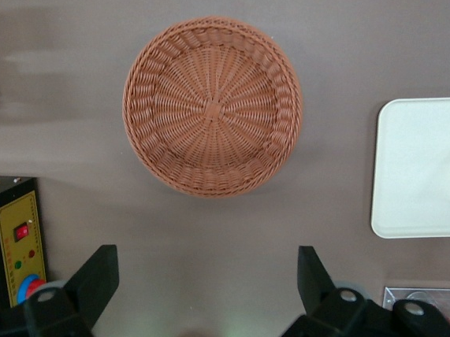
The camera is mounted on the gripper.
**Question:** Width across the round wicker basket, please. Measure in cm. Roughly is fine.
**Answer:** 29 centimetres

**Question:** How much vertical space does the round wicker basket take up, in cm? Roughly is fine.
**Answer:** 6 centimetres

